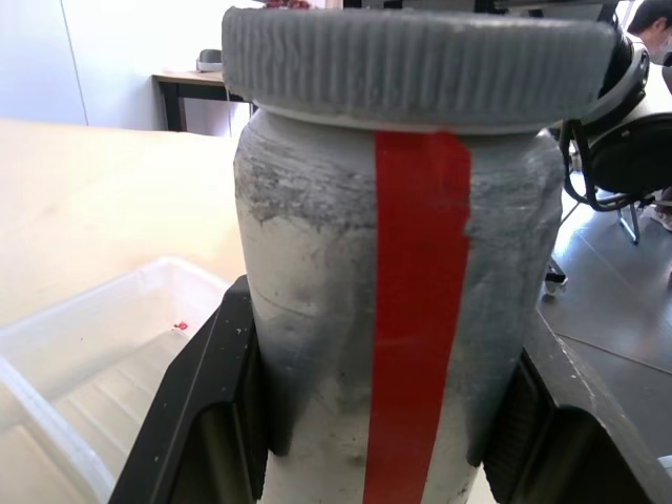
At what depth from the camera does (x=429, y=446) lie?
6.4cm

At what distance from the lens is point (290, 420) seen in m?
0.067

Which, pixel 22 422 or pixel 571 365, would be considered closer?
pixel 571 365

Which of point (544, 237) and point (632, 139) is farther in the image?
point (632, 139)

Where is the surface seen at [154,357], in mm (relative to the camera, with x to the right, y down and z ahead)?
(-105, 60, 238)

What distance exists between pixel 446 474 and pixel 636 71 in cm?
28.8

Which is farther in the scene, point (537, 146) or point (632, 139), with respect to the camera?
point (632, 139)

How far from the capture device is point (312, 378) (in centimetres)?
6.0

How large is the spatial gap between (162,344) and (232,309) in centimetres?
19.7

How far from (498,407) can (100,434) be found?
0.635 ft

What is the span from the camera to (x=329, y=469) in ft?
0.221

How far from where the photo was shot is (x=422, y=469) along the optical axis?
0.066m

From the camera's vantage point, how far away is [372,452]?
64 mm

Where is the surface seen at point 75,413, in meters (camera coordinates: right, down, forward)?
(-0.128, 0.078, 0.200)

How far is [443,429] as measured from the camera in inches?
2.46

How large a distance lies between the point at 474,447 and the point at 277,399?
1.31 inches

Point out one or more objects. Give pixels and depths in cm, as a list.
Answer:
- box [95,368]: 22.6 cm

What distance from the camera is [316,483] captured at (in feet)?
0.230
